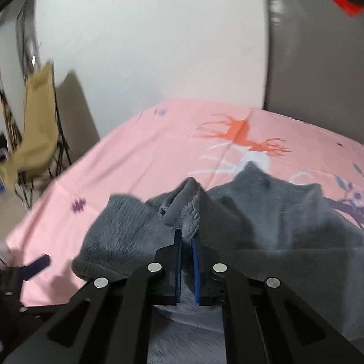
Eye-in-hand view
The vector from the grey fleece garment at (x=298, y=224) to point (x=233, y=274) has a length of 17.1 cm.
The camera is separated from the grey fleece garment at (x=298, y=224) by 18.1 cm.
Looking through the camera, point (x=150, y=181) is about 30.2 cm away.
